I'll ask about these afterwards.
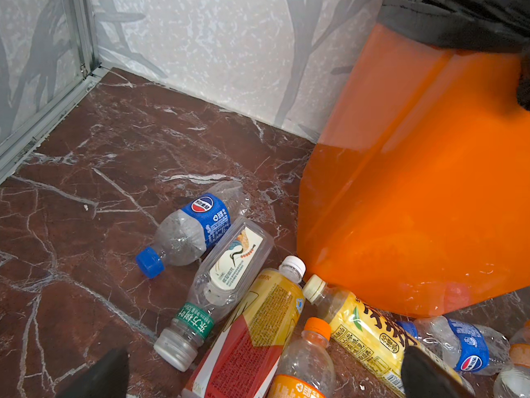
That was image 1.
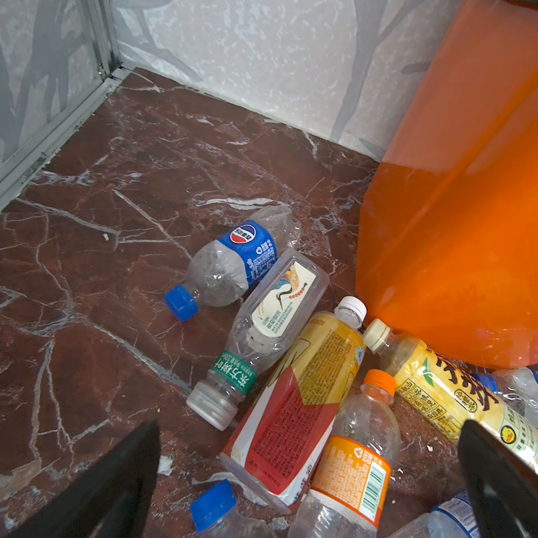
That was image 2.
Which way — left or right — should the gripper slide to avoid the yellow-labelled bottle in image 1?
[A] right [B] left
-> [B] left
